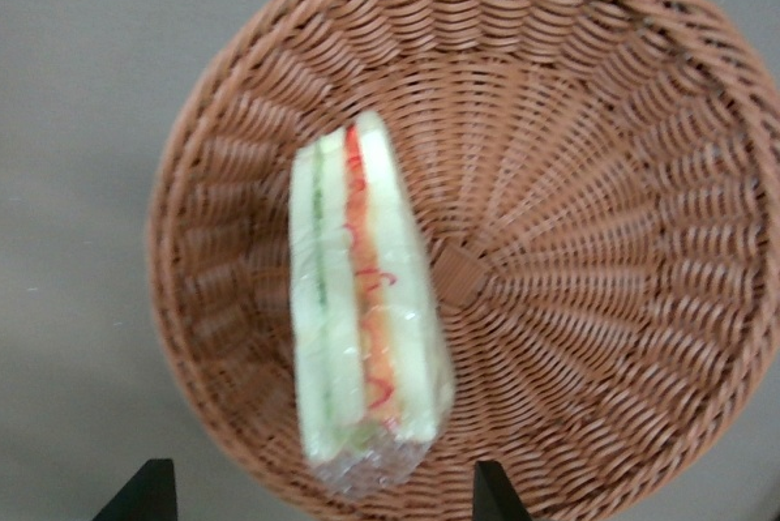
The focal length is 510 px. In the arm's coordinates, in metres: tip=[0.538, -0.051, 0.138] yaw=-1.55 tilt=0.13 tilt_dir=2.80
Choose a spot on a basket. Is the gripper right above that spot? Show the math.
Basket: at (585, 132)
Where the gripper would land: (332, 446)
Error right in the picture: about 0.114 m
Error up in the picture: about 0.107 m
Picture right, in the arm's axes = (cos(yaw), sin(yaw)) = (cos(-1.55), sin(-1.55)) = (0.021, -1.000)
Picture up, in the arm's axes = (-sin(yaw), cos(yaw)) = (1.000, 0.021)
Move = error right * picture right + error up * picture up = 0.114 * (0.021, -1.000) + 0.107 * (1.000, 0.021) = (0.109, -0.112) m
Target = tip + move = (0.538, -0.051) + (0.109, -0.112) = (0.647, -0.163) m
Distance to move = sqrt(0.109^2 + (-0.112)^2) = 0.156 m
Lined up (within 0.02 m)? 0.156 >= 0.02, so no
